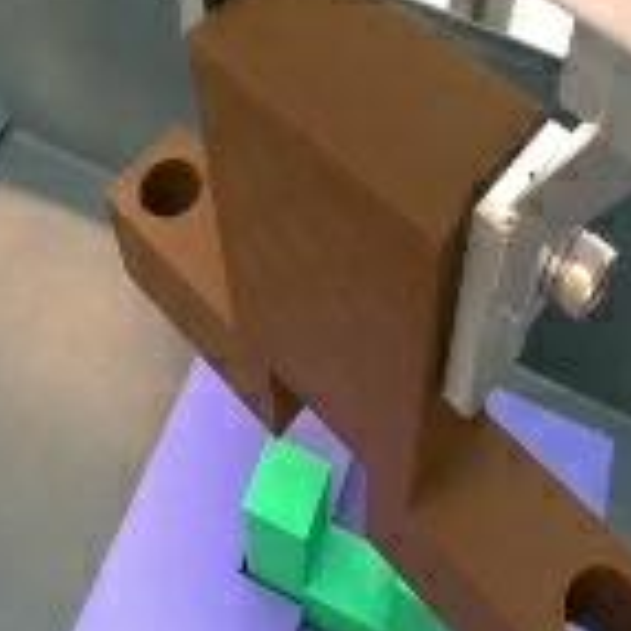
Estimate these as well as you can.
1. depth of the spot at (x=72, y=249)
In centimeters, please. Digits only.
49.0
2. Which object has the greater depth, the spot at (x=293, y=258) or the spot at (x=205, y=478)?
spot at (x=205, y=478)
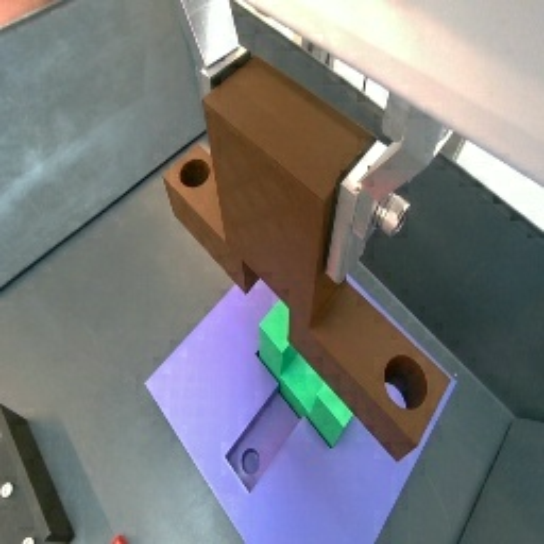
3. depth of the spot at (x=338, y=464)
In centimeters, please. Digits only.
31.1
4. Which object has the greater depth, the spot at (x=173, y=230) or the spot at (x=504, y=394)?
spot at (x=173, y=230)
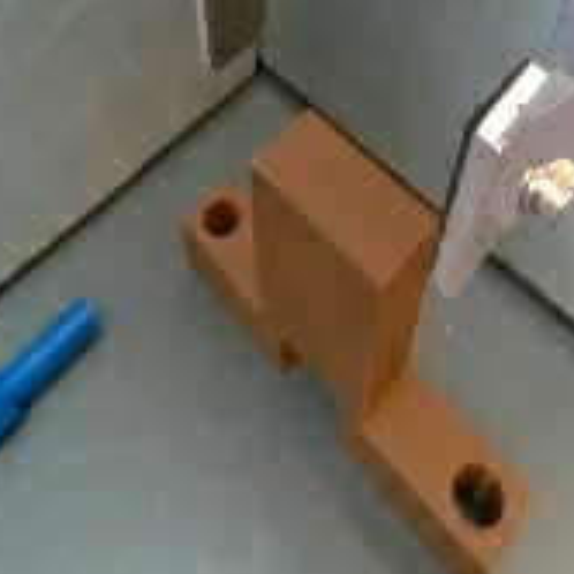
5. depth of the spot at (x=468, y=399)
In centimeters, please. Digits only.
25.7
